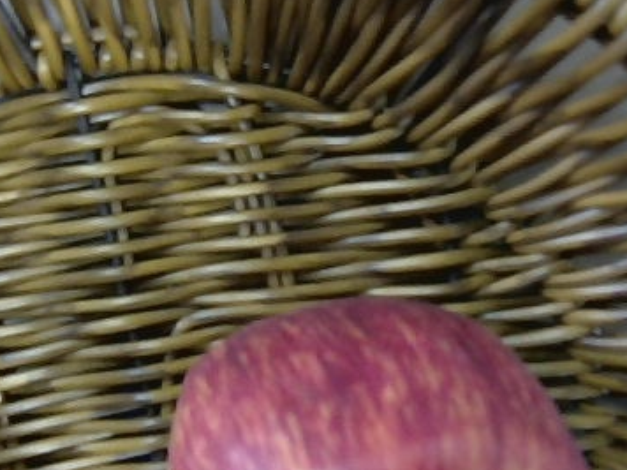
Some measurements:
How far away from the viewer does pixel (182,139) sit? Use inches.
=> about 6.2 in
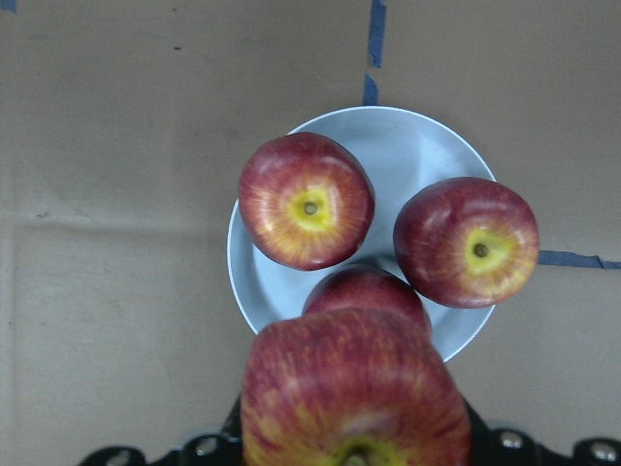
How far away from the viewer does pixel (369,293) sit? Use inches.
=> about 10.0 in
